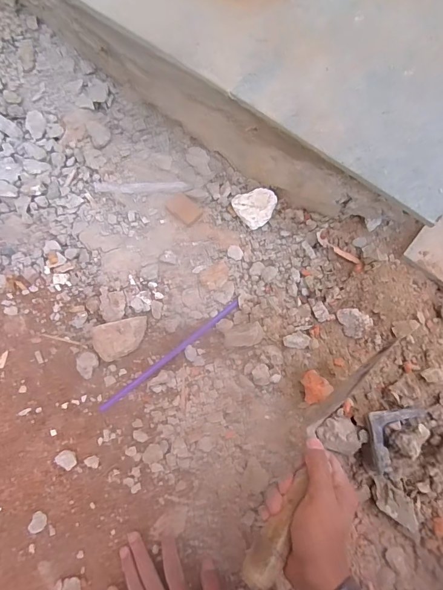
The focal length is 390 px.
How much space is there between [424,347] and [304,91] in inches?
14.52

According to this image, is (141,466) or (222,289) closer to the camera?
(141,466)

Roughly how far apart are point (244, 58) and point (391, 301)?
0.38 meters

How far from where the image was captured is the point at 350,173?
48.5 cm

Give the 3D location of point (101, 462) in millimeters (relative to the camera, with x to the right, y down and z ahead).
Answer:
(-161, 226, 533)

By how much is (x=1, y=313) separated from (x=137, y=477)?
322mm

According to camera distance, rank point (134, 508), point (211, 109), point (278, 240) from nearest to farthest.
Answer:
point (134, 508), point (211, 109), point (278, 240)

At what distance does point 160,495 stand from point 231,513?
0.313 feet

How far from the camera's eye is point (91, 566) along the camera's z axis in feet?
1.59

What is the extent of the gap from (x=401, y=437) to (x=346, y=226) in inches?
11.30

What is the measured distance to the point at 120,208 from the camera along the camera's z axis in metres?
0.64

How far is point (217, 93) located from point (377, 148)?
0.22m

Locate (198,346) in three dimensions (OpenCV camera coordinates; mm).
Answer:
(-35, 76, 589)

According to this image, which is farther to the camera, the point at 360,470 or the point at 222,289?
the point at 222,289

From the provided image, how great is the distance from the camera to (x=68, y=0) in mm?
573

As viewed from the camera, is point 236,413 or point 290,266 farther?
point 290,266

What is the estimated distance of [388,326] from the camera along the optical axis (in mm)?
538

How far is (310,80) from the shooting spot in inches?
19.62

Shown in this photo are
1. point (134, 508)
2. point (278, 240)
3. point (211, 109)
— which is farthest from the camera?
point (278, 240)

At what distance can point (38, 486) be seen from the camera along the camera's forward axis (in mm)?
519

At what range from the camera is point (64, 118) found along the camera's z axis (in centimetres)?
66.1

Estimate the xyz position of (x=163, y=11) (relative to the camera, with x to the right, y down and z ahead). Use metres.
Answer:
(-0.080, -0.391, 0.544)

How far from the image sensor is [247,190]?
636 millimetres
